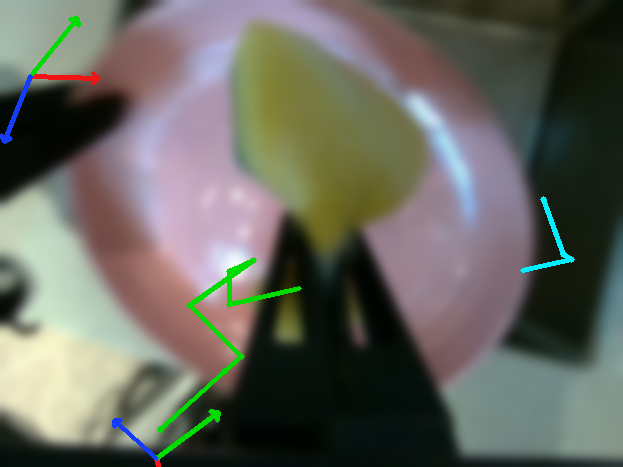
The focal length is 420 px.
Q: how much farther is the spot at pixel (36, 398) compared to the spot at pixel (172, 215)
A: ~113.2 cm
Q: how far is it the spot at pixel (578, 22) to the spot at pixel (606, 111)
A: ~14.1 cm
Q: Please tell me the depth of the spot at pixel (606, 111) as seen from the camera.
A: ~43.1 cm
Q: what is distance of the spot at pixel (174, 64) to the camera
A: ~16.9 cm
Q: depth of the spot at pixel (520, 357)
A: ~38.2 cm
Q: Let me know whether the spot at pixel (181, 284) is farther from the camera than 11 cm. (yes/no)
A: yes
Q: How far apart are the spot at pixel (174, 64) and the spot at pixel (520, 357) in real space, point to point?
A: ~36.4 cm
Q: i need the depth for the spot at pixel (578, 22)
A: ~50.2 cm
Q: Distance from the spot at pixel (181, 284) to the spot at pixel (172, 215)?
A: ~3.5 cm
